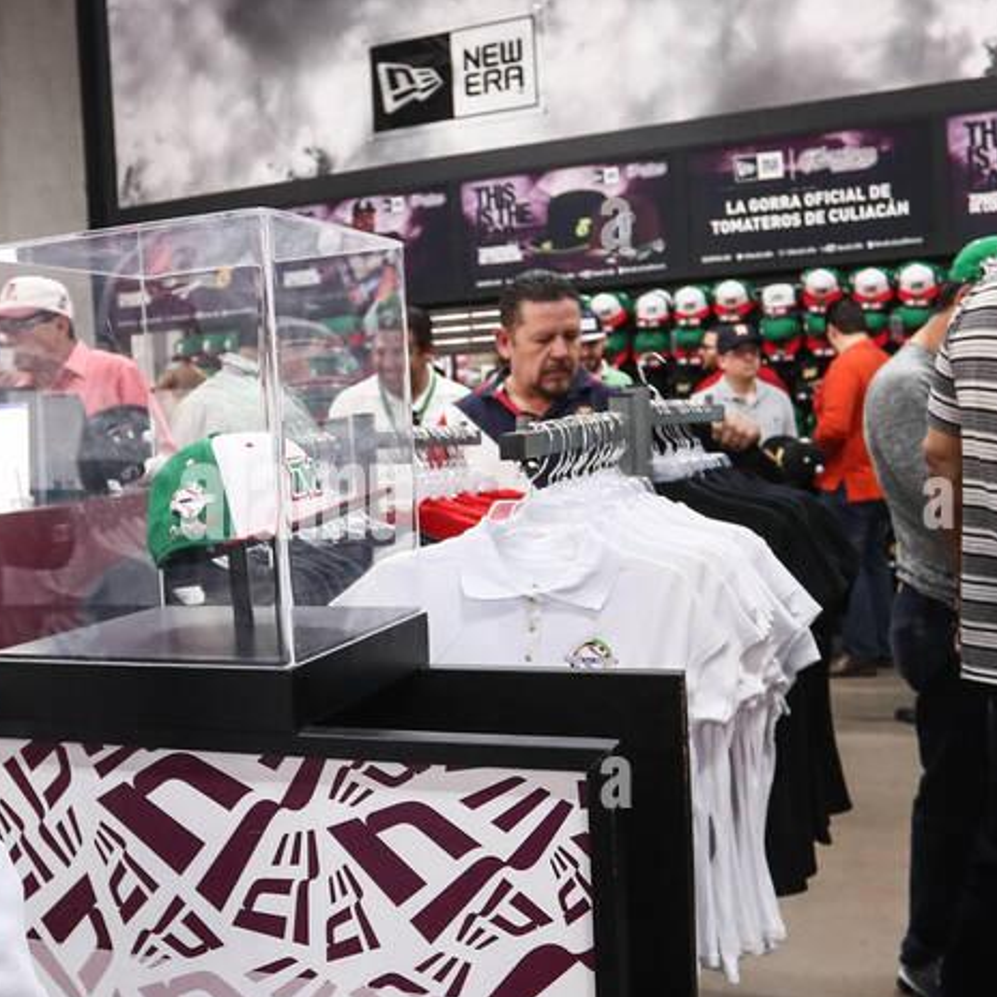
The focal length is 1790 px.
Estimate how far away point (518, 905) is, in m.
1.756
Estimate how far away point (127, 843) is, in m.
1.972
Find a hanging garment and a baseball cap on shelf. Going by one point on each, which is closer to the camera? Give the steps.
Hanging garment: pixel (634, 622), depth ~ 262.1 cm
Baseball cap on shelf: pixel (230, 493), depth ~ 197.3 cm
Depths: 197.3 < 262.1
Closer: baseball cap on shelf
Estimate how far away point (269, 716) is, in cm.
182.1
